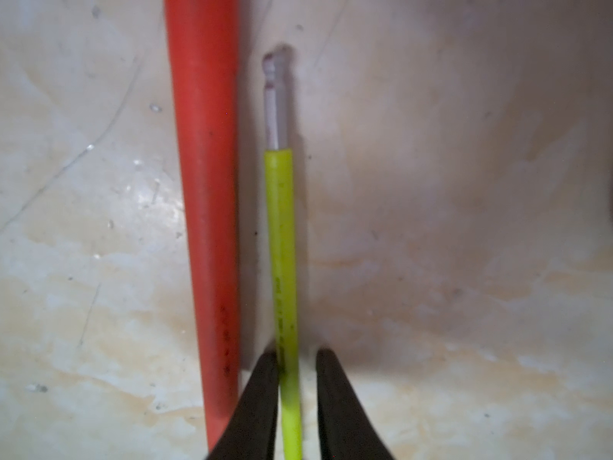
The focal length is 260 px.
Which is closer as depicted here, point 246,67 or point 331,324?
point 246,67

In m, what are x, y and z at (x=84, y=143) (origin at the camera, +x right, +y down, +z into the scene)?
(-0.060, -0.022, 0.065)

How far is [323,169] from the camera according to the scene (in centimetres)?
7.1

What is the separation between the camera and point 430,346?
0.323ft

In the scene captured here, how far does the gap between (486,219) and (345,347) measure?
0.199 ft

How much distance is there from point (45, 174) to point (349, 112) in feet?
0.281

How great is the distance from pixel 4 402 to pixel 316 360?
0.445 ft

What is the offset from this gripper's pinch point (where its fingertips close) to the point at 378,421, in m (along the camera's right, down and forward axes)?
(0.036, 0.028, 0.020)

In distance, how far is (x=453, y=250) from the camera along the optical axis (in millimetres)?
83

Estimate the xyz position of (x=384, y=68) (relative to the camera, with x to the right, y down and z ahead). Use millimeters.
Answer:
(18, -36, 62)

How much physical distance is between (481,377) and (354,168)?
0.095m

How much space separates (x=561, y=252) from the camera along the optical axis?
0.084m

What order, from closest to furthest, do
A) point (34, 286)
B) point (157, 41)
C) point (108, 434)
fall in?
point (157, 41), point (34, 286), point (108, 434)

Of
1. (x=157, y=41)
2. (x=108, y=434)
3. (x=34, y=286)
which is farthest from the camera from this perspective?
(x=108, y=434)

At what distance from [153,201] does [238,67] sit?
0.042 meters

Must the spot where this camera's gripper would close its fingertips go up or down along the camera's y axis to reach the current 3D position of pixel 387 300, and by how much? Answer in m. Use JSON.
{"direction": "up", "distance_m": 0.028}

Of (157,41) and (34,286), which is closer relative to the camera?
(157,41)

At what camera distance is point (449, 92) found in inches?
2.56

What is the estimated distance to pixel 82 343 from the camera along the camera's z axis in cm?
9.2

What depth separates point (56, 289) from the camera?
0.271 feet

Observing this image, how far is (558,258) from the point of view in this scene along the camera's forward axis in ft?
0.277

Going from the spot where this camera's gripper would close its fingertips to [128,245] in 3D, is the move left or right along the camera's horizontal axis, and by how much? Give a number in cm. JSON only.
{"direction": "left", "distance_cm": 5.1}

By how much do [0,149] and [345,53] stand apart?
0.310ft

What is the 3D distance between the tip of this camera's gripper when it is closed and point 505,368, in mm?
81

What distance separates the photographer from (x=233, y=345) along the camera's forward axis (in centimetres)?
8.2

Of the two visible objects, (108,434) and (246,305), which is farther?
(108,434)

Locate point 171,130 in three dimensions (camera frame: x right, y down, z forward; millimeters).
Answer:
(-36, -24, 65)
